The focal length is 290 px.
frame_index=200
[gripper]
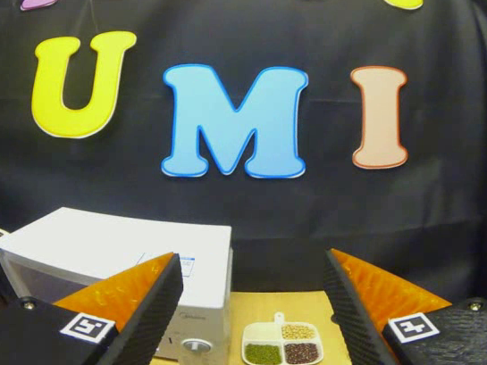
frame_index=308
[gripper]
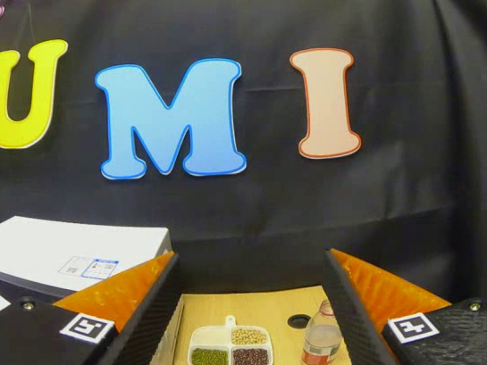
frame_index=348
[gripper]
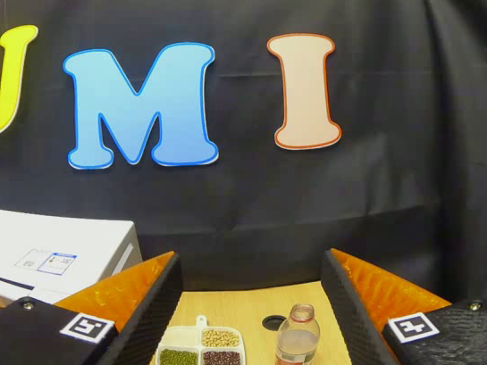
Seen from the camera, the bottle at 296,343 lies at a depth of 32.2 cm.
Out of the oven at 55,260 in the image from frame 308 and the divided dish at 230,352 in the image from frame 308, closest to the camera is the oven.
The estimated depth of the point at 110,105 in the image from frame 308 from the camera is 60.4 cm.
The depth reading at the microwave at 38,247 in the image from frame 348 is 37.5 cm.
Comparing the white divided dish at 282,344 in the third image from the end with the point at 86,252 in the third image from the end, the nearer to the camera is the point at 86,252 in the third image from the end.
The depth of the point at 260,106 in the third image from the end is 66.4 cm.
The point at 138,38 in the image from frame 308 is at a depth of 57.4 cm.
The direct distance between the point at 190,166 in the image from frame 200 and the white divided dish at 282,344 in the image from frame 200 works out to 50.7 cm.
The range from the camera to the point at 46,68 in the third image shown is 50.2 cm.
